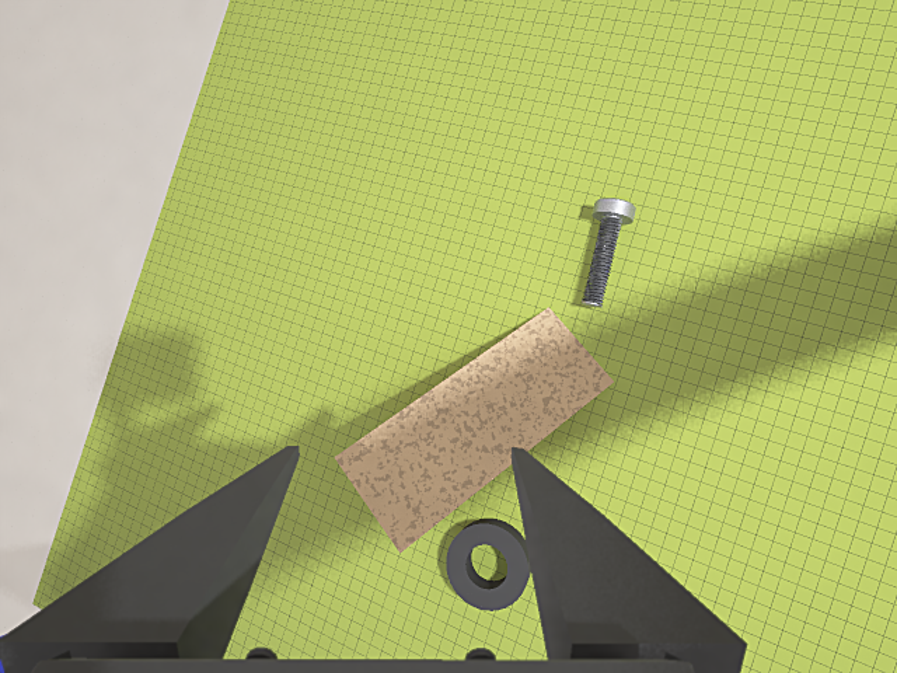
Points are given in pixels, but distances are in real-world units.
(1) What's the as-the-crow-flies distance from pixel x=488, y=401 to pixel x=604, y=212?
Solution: 162mm
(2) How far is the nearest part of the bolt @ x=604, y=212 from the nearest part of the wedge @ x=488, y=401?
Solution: 23mm
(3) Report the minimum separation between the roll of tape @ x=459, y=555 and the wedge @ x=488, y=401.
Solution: 15mm
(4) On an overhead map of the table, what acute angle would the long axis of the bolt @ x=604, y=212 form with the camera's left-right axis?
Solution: 76°
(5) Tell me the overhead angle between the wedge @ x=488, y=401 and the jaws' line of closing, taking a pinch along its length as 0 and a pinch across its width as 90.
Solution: 40°
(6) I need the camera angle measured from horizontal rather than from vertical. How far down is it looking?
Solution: 73°
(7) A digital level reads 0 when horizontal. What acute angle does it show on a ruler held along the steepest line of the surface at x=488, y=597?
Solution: 0°
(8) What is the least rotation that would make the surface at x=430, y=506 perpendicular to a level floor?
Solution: 62°
